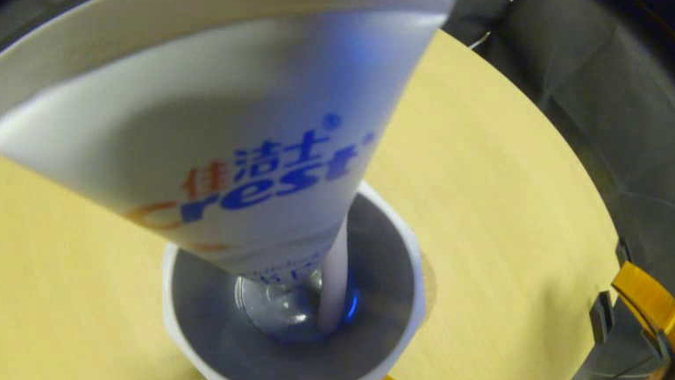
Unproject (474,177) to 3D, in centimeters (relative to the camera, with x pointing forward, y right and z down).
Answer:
(31.6, 17.0, -2.4)

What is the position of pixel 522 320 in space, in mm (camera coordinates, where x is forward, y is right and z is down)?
(237, 224, 155)

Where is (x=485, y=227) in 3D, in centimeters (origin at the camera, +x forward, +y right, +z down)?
(28.4, 17.0, 4.1)

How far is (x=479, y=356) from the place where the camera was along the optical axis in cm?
20.9

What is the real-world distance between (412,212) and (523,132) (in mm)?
302

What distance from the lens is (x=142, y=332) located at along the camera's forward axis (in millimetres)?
170

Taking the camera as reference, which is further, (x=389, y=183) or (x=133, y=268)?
(x=389, y=183)

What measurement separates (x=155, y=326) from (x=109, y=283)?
70mm

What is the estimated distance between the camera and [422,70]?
40.8cm

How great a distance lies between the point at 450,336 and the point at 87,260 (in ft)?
1.245

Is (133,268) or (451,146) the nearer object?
(133,268)

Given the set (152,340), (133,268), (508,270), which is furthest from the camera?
(508,270)

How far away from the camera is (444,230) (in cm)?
27.3

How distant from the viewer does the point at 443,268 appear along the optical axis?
251 millimetres

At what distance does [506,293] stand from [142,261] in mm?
382

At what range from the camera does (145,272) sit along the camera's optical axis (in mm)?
199

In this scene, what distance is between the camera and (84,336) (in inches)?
5.77

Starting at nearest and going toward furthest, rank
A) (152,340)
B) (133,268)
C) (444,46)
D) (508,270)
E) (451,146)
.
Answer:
(152,340)
(133,268)
(508,270)
(451,146)
(444,46)

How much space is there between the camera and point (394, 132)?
0.323 metres

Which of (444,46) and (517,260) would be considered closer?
(517,260)

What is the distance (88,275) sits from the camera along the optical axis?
0.180 m

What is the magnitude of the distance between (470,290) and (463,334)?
53 millimetres

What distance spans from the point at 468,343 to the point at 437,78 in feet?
1.390
